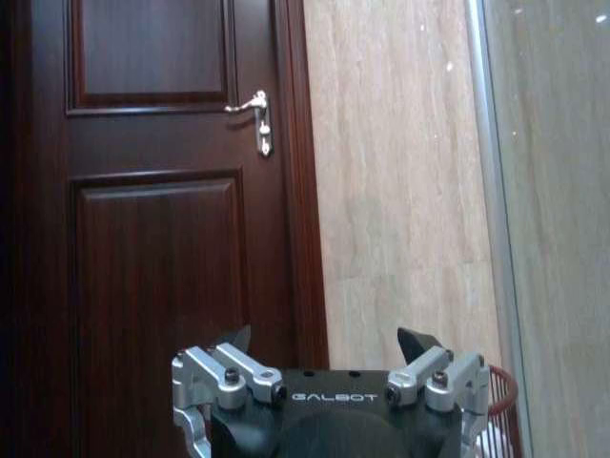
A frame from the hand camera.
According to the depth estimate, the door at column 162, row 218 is 82.0 centimeters from the camera.
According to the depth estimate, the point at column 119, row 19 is 85.0 centimeters from the camera.
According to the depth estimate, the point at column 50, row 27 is 81.5 centimeters from the camera.
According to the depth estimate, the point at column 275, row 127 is 88.6 centimeters from the camera.
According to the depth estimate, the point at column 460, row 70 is 90.9 centimeters from the camera.
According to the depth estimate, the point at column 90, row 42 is 83.0 centimeters from the camera.
